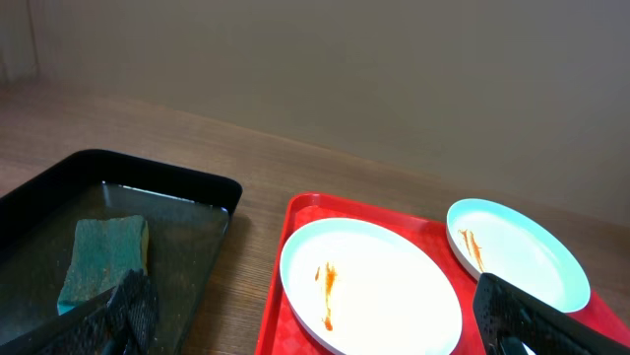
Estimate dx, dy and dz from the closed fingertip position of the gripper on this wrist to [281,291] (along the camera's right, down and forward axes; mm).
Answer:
(-31, 72, 204)

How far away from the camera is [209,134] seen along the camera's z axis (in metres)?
0.55

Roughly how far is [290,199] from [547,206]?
0.57 metres

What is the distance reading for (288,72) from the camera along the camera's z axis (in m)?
0.56

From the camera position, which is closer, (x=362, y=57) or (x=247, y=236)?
(x=247, y=236)

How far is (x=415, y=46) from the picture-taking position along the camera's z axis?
530 millimetres

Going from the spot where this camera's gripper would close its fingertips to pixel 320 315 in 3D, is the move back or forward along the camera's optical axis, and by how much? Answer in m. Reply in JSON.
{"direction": "forward", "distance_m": 0.194}

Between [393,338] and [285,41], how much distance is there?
0.46 meters

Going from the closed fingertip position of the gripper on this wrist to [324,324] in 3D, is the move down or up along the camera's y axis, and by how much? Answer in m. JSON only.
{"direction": "down", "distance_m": 0.096}

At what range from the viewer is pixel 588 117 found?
1.901 feet

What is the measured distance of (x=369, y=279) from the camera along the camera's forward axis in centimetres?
34.4

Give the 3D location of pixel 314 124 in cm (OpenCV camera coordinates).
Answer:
(-0.2, -10.0, 60.3)

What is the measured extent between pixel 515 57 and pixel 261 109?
1.467 ft

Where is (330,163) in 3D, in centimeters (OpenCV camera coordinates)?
(2.6, -2.7, 57.2)

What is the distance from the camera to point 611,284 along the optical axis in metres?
0.46

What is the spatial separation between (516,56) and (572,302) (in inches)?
15.19

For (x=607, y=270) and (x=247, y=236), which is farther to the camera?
(x=607, y=270)

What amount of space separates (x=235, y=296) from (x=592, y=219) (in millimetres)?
749

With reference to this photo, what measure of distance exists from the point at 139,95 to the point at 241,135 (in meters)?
0.20

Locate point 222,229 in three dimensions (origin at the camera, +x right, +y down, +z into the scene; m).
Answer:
(-0.103, 0.057, 0.355)

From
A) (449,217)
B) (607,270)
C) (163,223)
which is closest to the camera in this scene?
(163,223)

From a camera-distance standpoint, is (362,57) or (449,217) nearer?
(449,217)

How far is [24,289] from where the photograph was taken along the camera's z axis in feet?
0.80

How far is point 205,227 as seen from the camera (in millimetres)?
349

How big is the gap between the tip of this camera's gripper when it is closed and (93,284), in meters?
0.21

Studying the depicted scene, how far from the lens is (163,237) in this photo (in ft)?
1.06

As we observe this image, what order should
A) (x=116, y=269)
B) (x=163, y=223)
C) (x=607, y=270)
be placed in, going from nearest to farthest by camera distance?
(x=116, y=269), (x=163, y=223), (x=607, y=270)
